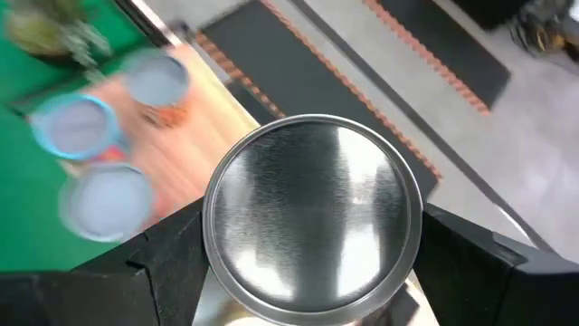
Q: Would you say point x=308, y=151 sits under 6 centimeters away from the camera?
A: nope
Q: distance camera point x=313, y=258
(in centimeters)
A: 9.5 centimeters
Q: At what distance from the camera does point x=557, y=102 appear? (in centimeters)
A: 210.2 centimeters
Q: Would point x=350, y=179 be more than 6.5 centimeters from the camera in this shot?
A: yep
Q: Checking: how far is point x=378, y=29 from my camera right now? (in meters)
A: 1.928 meters
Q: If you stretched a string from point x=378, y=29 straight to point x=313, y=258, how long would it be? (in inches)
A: 83.6 inches
